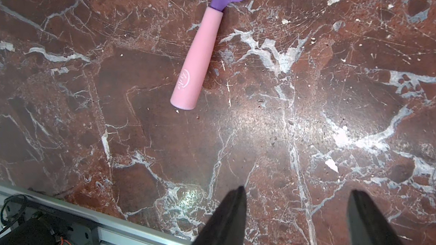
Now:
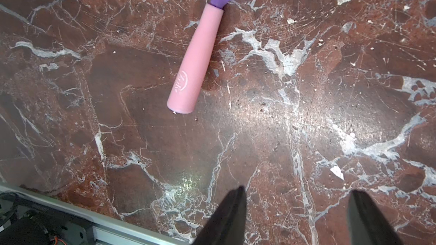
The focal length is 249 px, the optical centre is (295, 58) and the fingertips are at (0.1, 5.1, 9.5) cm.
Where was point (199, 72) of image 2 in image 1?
[201, 70]
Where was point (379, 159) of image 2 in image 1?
[371, 151]
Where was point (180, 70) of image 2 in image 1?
[182, 69]
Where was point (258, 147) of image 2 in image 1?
[256, 142]
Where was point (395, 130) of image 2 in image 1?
[385, 122]
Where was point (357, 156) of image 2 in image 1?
[350, 149]
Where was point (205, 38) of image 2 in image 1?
[206, 38]
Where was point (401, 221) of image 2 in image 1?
[394, 212]
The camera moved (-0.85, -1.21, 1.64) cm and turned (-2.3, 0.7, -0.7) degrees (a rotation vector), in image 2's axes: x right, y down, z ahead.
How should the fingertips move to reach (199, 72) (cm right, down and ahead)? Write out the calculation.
Same point in image 1: (201, 70)
Lens distortion: small
Corrected for the turn = (201, 70) rotated by (2.3, -0.7, 0.7) degrees = (198, 59)
Shift in y = 59 - 72 = -13 px
Pixels from centre = 59 - 58 = 1 px
Depth = (focal length · move down - pixels from centre · move ahead) / shift = (249 · (-1.21) - 1 · 1.64) / (-13) = (-301.29 - 1.64) / (-13) = -302.93 / (-13) = 23.3 cm
Right of the camera = (x - centre x) · depth / focal length = (199 - 295) · 23.3 / 249 = -9.0 cm
Down from the camera = (y - centre y) · depth / focal length = (72 - 58) · 23.3 / 249 = 1.3 cm
Offset = (right, down, depth) - fingertips = (-9.0, 1.3, 23.3) - (0.1, 5.1, 9.5) = (-9.1, -3.8, 13.8) cm
Would the fingertips close on that exact spot? no
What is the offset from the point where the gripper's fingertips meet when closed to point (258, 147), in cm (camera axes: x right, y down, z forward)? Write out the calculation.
Same point in image 1: (256, 142)
Lens distortion: small
Corrected for the turn = (256, 142) rotated by (2.3, -0.7, 0.7) degrees = (252, 131)
Shift in y = 131 - 147 = -16 px
Pixels from centre = 131 - 58 = 73 px
Depth = (focal length · move down - pixels from centre · move ahead) / shift = (249 · (-1.21) - 73 · 1.64) / (-16) = (-301.29 - 119.72) / (-16) = -421.01 / (-16) = 26.3 cm
Right of the camera ≈ -3.9 cm
Down from the camera ≈ 8.8 cm
Offset = (right, down, depth) - fingertips = (-3.9, 8.8, 26.3) - (0.1, 5.1, 9.5) = (-4.0, 3.7, 16.8) cm
Would the fingertips close on that exact spot? no
